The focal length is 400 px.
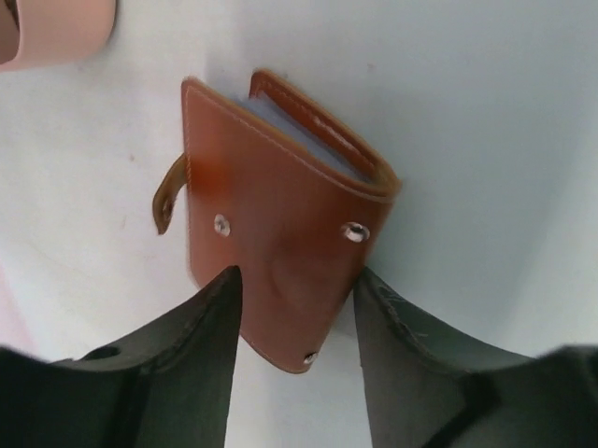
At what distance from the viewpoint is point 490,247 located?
11.7cm

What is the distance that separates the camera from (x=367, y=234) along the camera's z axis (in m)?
0.119

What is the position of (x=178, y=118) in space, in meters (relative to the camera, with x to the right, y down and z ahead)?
(-0.055, -0.048, 0.184)

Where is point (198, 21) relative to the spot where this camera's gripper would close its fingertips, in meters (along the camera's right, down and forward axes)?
(-0.038, -0.096, 0.003)

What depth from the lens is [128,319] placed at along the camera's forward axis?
1.087 feet

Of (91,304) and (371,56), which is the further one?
(91,304)

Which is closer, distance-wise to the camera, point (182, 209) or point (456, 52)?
point (456, 52)

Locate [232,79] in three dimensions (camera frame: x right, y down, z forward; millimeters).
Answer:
(-25, -55, 154)

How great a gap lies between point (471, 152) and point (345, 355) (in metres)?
0.105

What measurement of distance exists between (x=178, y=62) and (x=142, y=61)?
2.7 cm

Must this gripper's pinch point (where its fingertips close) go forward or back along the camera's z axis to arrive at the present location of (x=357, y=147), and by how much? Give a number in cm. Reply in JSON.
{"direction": "back", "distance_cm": 2.7}

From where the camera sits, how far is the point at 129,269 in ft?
0.942

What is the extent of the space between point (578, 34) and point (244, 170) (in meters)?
0.094

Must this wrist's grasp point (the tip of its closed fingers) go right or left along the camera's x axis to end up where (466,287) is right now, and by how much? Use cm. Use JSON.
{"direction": "right", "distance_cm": 5.4}

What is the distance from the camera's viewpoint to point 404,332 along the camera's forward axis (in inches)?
3.27

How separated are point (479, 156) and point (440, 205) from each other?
0.063 ft

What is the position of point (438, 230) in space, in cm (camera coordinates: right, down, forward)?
(4.4, 0.2, 12.5)

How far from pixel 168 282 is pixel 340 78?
18.3 cm

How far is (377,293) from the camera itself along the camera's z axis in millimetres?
111

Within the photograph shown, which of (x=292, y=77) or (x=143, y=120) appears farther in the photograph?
(x=143, y=120)

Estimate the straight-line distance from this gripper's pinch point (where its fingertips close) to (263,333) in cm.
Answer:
3.4

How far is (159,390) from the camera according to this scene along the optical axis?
6.2 cm

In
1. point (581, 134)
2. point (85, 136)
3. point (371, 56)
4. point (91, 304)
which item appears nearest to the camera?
point (581, 134)

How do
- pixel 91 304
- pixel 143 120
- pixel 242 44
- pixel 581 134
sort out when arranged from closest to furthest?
1. pixel 581 134
2. pixel 242 44
3. pixel 143 120
4. pixel 91 304

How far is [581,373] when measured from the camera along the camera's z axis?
0.033 meters

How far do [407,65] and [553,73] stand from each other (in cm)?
3.6

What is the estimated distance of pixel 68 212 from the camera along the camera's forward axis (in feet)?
1.046
